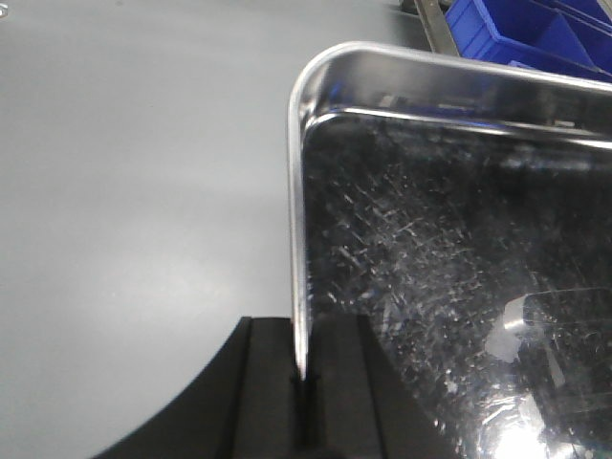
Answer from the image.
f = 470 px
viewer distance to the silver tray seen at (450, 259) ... 0.24 meters
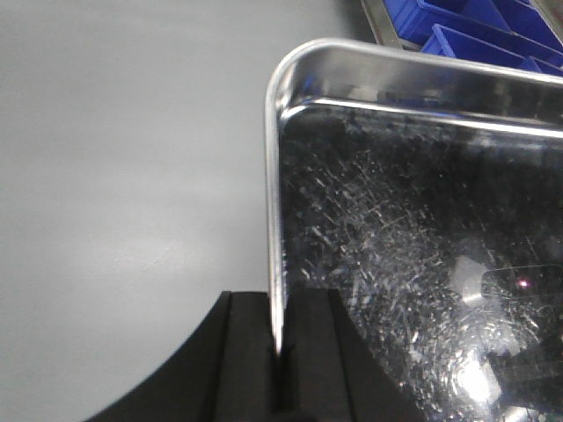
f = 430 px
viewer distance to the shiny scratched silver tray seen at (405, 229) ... 0.26 meters
